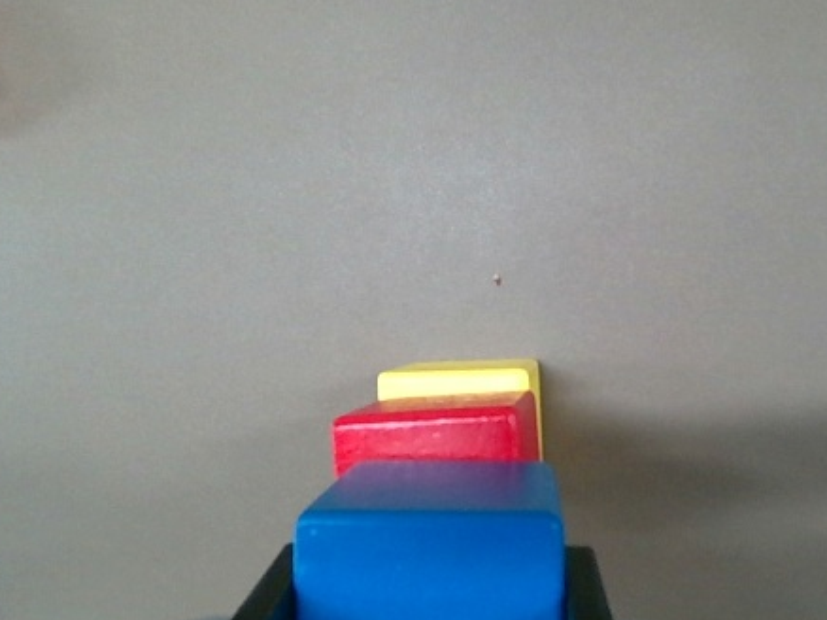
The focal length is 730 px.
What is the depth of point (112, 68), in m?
0.305
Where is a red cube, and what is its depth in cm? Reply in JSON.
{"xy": [491, 430], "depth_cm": 18.5}
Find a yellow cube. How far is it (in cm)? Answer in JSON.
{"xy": [491, 375], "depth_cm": 24.0}
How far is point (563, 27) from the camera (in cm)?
27.7
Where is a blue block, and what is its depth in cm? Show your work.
Position in the image: (429, 564)
Endpoints: (297, 615), (561, 615)
Apparent size = 561 - 297 = 264 px
Real size ≈ 4.8 cm
Depth = focal length · real size / apparent size = 730 · 4.8 / 264 = 13.3 cm
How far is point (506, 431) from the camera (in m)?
0.184
